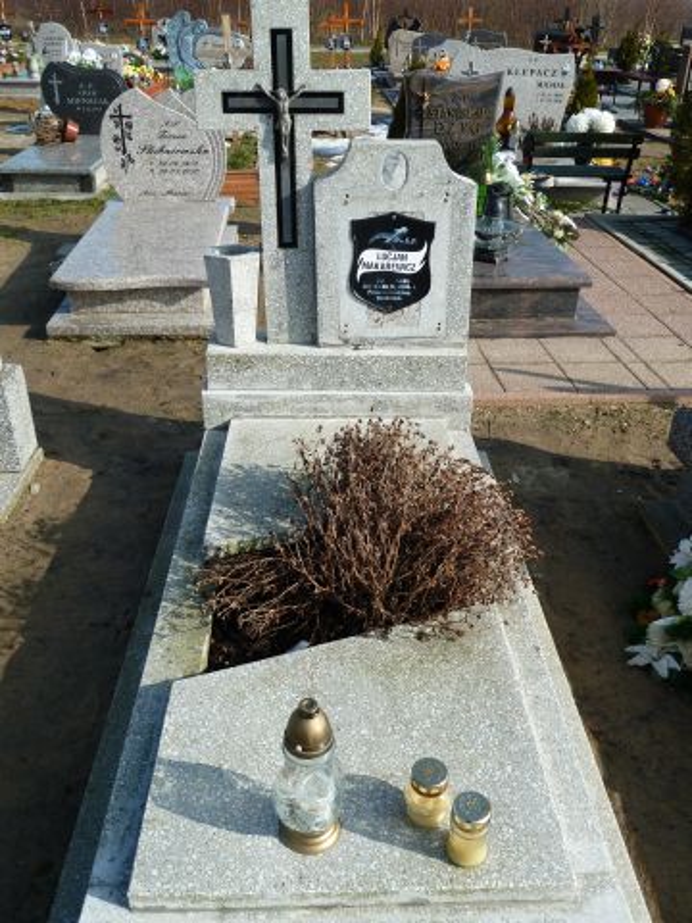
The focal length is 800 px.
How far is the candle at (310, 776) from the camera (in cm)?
141.8
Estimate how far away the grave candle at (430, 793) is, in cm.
150.9
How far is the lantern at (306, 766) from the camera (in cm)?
141.8
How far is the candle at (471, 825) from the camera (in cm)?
143.5
